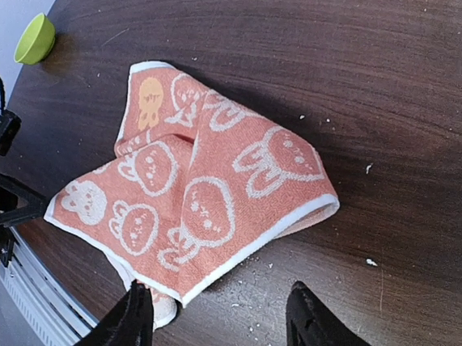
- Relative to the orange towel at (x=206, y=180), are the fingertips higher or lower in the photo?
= lower
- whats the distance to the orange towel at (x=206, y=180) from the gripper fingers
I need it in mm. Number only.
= 99
